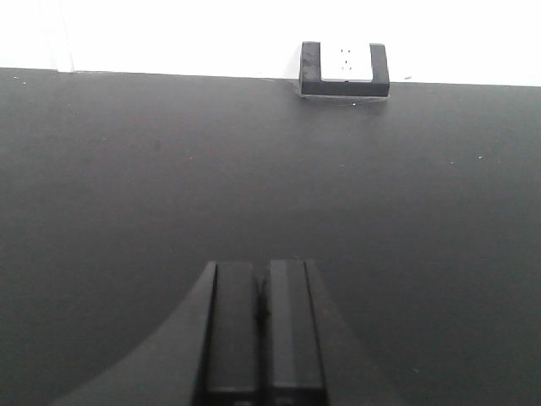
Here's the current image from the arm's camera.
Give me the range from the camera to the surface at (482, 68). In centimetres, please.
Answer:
77.2
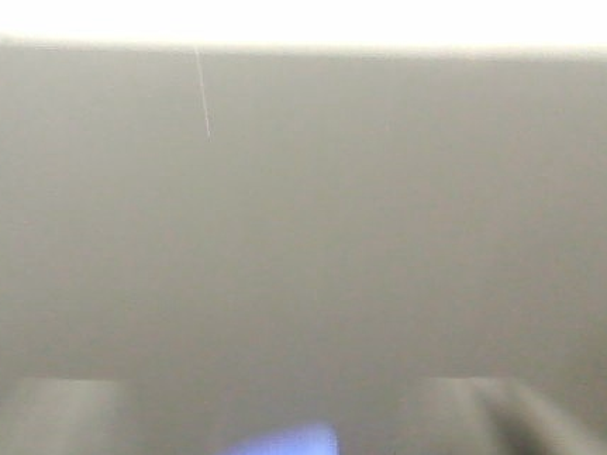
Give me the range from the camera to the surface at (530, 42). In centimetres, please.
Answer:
69.8
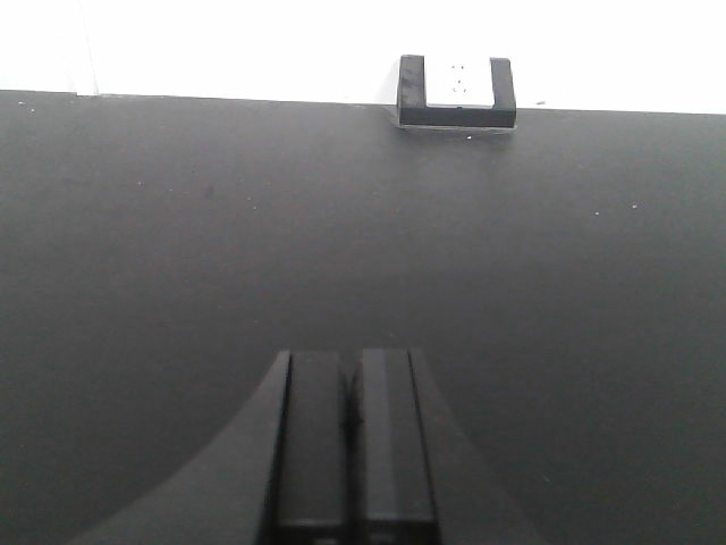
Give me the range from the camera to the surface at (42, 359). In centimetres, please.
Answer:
32.9
